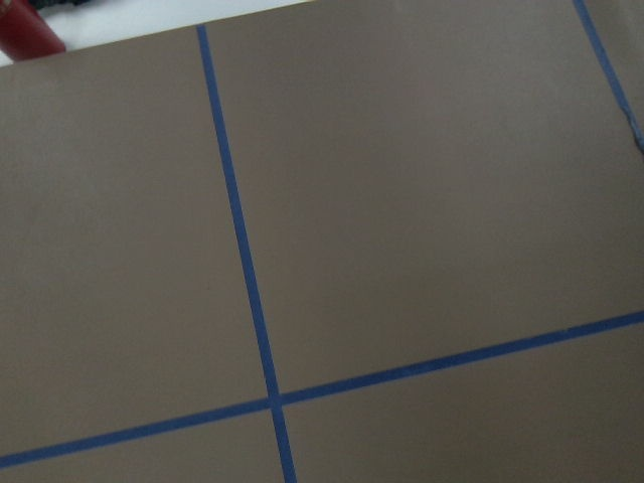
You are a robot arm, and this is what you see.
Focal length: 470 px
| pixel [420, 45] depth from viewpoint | 0.472 meters |
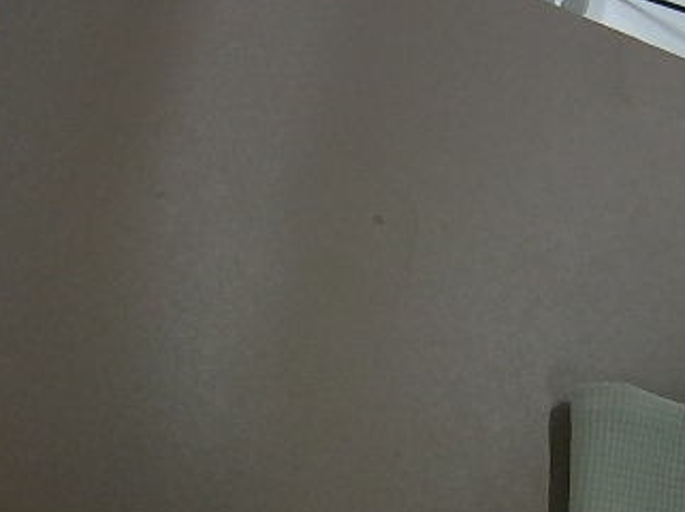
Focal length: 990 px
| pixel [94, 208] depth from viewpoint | 0.261 meters |
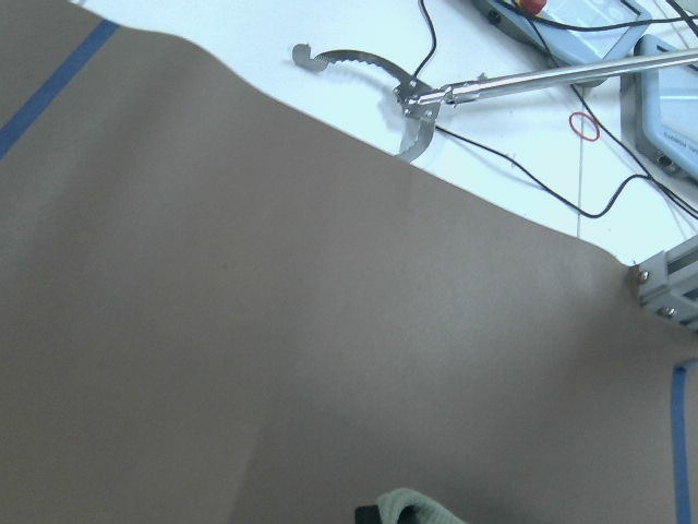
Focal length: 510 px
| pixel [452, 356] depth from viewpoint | 0.266 meters |
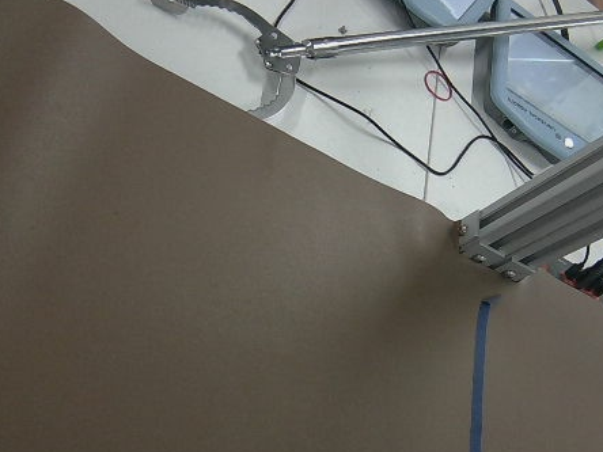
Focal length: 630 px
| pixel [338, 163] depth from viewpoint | 0.472 meters |
